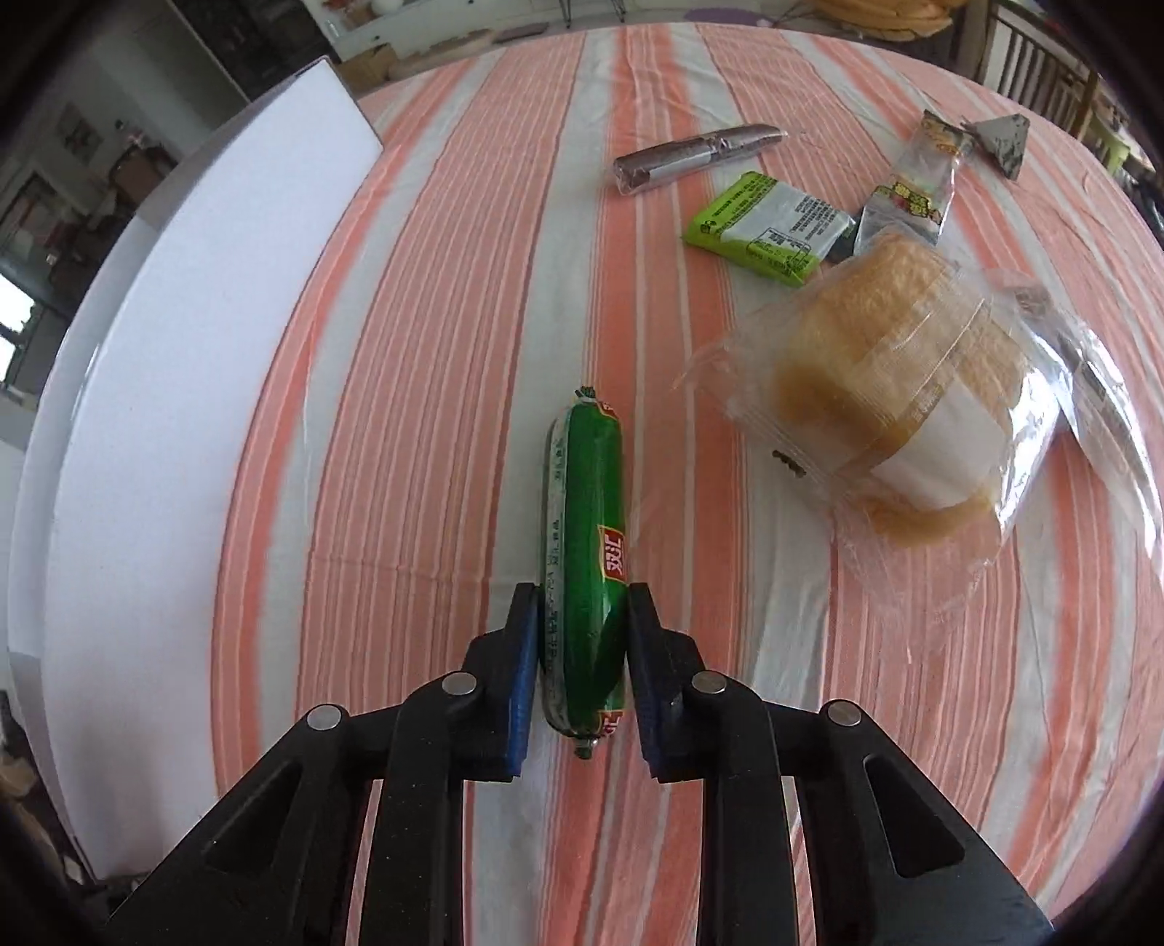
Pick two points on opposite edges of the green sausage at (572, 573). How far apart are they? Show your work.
True size ≈ 2.2 cm
Opposite edges: (540, 573), (626, 573)
Size in pixels = 626 - 540 = 86 px
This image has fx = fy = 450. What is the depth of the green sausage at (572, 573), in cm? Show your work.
Distance = focal length * true size / size in pixels = 450 * 2.2 / 86 = 11.5 cm
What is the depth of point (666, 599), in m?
0.124
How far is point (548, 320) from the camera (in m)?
0.160
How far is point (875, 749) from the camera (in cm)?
5.2
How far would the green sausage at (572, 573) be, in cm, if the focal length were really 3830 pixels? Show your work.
Distance = focal length * true size / size in pixels = 3830 * 2.2 / 86 = 98.0 cm
